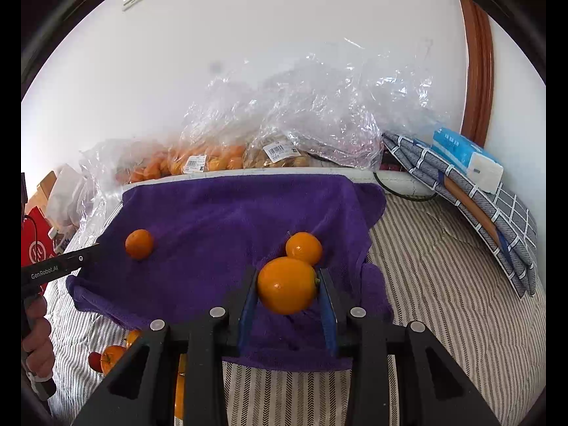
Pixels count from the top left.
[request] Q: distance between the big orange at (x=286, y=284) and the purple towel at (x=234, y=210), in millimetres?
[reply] 168
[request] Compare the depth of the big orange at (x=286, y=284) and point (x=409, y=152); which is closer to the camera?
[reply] big orange at (x=286, y=284)
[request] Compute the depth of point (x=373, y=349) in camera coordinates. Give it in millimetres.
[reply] 53
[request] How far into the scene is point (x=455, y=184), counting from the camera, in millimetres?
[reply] 185
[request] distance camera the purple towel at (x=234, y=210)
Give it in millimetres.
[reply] 249
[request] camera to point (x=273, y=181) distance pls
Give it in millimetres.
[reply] 252
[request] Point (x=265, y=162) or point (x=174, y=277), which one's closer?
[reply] point (x=174, y=277)
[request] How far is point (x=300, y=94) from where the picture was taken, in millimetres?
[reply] 291
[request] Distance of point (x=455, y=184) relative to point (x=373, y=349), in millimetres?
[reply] 242
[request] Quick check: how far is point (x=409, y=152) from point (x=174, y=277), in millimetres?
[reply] 336
